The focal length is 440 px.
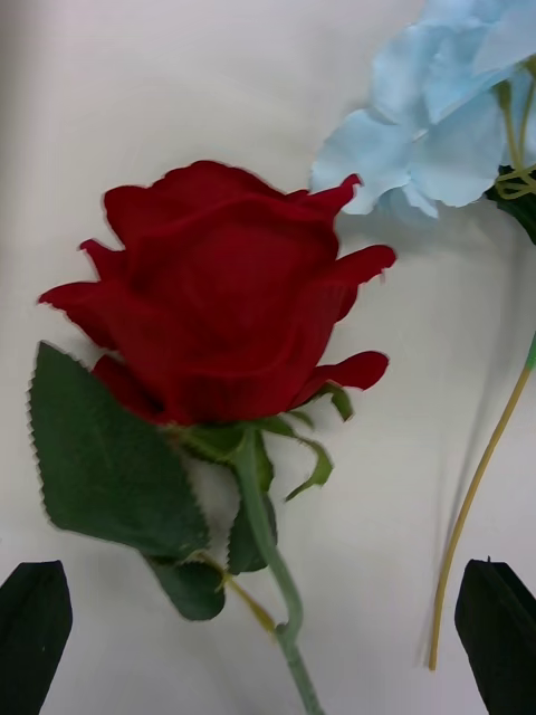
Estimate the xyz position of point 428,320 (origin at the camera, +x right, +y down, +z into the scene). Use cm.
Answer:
(6.8, -1.6, 18.3)

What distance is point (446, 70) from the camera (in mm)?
135

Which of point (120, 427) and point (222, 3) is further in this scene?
point (222, 3)

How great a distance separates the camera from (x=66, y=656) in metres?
0.151

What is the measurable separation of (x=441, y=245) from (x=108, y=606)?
7.42 inches

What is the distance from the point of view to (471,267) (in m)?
0.187

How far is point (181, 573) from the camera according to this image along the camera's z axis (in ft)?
0.458

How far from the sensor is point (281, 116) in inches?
6.11

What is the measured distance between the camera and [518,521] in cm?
21.1

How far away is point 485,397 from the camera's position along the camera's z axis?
19.6 centimetres

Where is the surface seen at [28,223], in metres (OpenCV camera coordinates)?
(-0.073, -0.041, 0.134)

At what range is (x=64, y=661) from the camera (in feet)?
0.495

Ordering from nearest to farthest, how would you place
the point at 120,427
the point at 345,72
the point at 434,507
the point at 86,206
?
the point at 120,427 < the point at 86,206 < the point at 345,72 < the point at 434,507

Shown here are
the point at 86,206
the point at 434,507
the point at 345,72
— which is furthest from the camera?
the point at 434,507

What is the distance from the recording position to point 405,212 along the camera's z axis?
16.2cm

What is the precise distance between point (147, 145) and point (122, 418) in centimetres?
8.9

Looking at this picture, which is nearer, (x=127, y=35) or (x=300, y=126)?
(x=127, y=35)

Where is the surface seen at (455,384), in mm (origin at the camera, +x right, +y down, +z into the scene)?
(83, 12, 190)

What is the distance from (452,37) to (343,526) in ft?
0.579

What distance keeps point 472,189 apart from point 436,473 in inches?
4.61

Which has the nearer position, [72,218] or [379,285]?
[72,218]

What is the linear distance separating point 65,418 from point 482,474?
179 mm

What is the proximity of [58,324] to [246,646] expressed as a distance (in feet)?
0.466
